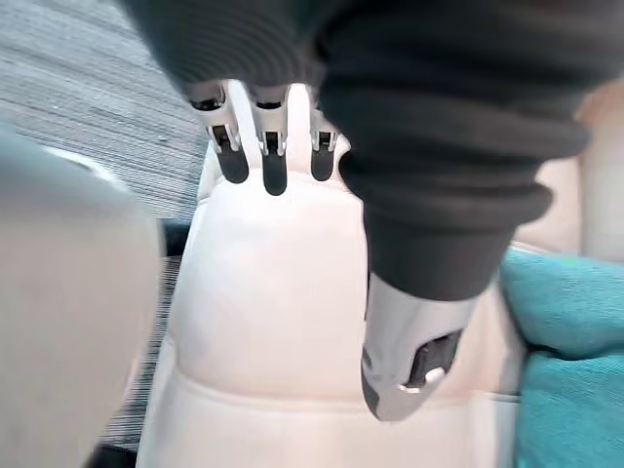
How far does pixel (401, 344) lie from the point of view of this shot, in inches? Tell me briefly.

From where the picture was taken, pixel (401, 344) is about 2.6 in away.

For this image, determine the depth of pixel (512, 126). (Unit: inches) Tell me briefly.

Looking through the camera, pixel (512, 126) is about 1.9 in away.

Depth estimate for pixel (70, 205), please. (Unit: inches) Tell me briefly.

Pixel (70, 205) is at a depth of 5.7 in.

Tell me how far it is between pixel (110, 296) and pixel (401, 344). (Unit: inches) Tell me briefly.

The estimated distance from pixel (401, 344) to pixel (110, 296) is 5.9 in.

